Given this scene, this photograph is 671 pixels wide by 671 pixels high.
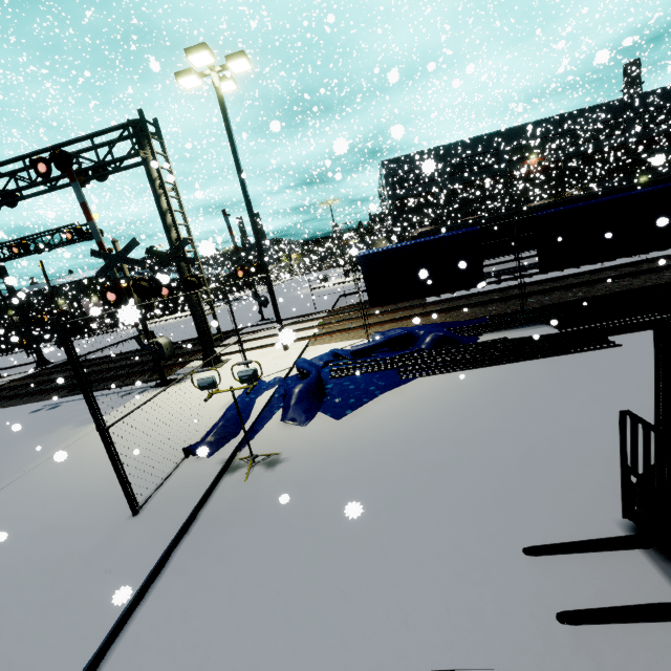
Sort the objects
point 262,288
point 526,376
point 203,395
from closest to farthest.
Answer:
point 526,376
point 203,395
point 262,288

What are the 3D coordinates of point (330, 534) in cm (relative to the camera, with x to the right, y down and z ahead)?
(-6, 241, 407)

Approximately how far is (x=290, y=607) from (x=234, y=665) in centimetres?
61

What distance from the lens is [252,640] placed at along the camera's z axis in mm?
3092

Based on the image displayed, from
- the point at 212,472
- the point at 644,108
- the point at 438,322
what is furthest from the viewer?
the point at 644,108

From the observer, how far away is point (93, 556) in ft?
14.4

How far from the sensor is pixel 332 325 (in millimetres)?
16031

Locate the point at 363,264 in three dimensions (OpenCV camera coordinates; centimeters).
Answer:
(94, -241, 1141)

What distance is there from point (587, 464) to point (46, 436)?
1351 centimetres

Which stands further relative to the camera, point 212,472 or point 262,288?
point 262,288

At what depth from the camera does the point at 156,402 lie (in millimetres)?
10305

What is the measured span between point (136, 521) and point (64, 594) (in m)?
1.07

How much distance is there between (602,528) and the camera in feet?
11.1

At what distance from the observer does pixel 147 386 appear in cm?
1353

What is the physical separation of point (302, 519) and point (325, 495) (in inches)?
19.0

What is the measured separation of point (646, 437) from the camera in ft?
9.40

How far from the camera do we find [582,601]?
2.81 metres

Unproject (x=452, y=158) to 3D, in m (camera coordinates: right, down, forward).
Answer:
(16.62, -25.11, 47.69)

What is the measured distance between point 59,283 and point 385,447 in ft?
202

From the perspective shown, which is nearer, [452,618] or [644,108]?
[452,618]

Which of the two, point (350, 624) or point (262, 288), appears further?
point (262, 288)

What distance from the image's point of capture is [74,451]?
795cm

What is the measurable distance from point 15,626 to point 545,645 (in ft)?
17.1
